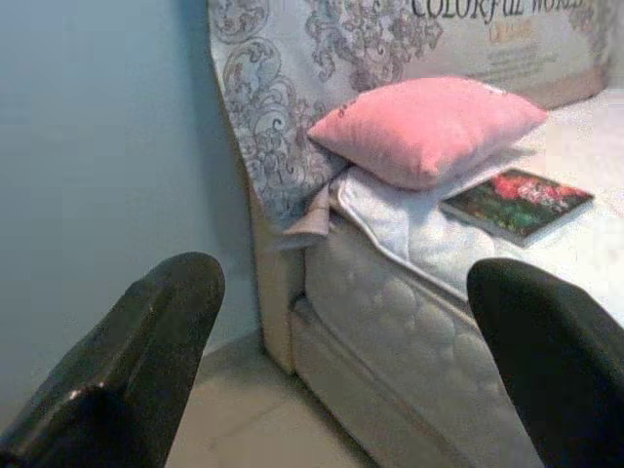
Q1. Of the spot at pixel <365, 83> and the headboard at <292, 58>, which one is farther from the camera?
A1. the spot at pixel <365, 83>

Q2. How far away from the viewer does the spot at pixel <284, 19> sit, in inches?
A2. 26.1 in

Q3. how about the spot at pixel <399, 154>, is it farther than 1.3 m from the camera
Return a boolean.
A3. false

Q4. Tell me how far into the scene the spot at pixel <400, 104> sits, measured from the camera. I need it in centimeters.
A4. 65.5 cm

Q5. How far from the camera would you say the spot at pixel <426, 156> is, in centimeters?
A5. 57.6 cm

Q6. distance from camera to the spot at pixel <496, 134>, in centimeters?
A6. 67.8 cm

